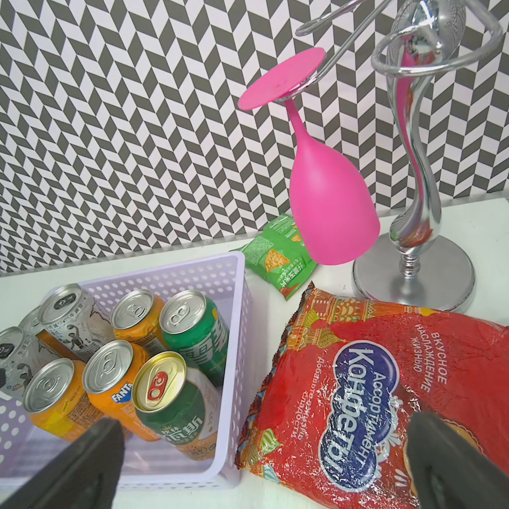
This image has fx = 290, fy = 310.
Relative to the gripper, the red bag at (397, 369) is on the right.
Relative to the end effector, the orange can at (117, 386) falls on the left.
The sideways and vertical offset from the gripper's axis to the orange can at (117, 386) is 12.7cm to the left and 14.2cm down.
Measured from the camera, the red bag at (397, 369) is 28.5cm away.
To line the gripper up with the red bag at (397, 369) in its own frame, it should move 14.1cm to the right and 12.9cm down.
